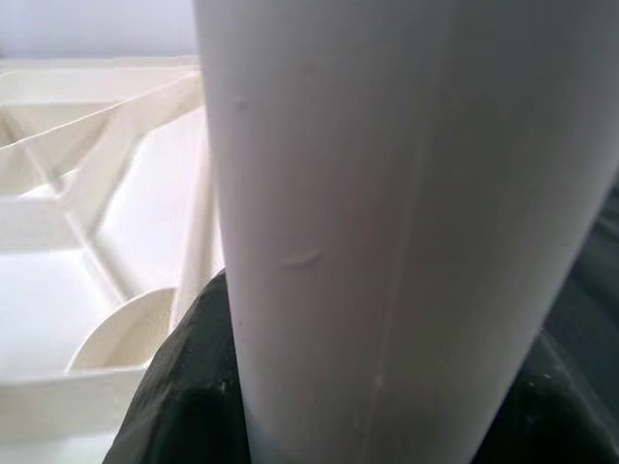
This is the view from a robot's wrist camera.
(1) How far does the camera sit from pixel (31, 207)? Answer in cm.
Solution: Around 19.6 cm.
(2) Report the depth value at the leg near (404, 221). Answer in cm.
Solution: I'd say 4.7 cm.
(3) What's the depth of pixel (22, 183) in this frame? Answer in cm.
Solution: Estimated at 23.3 cm.
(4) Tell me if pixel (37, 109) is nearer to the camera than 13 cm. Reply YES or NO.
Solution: NO
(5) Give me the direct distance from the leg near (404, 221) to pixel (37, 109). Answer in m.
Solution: ~0.352 m
